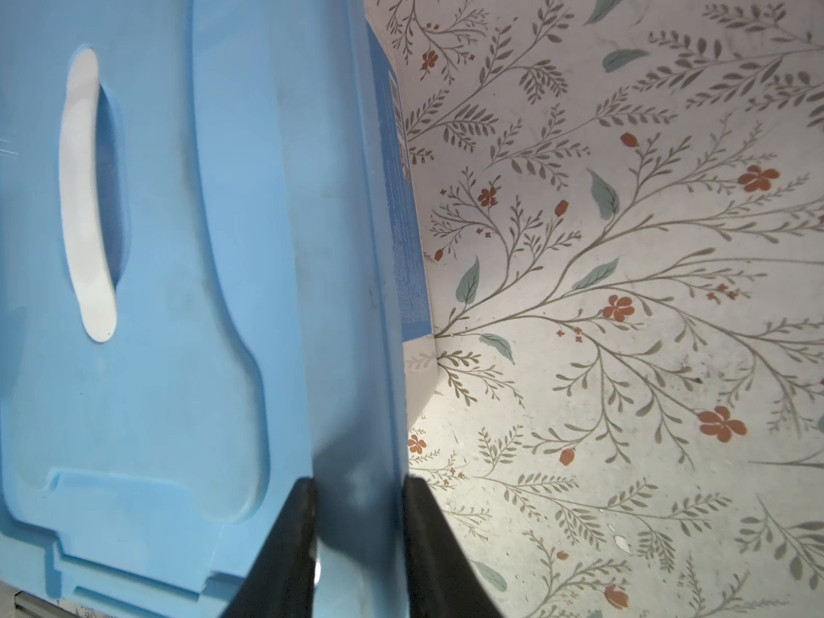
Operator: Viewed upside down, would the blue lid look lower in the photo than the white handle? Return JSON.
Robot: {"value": "no"}
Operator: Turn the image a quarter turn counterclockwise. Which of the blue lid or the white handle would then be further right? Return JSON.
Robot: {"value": "the blue lid"}
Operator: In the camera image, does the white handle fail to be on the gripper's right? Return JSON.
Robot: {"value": "yes"}
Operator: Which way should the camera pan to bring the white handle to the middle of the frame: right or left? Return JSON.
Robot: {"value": "left"}
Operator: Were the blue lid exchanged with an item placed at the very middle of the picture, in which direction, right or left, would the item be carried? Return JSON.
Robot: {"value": "left"}
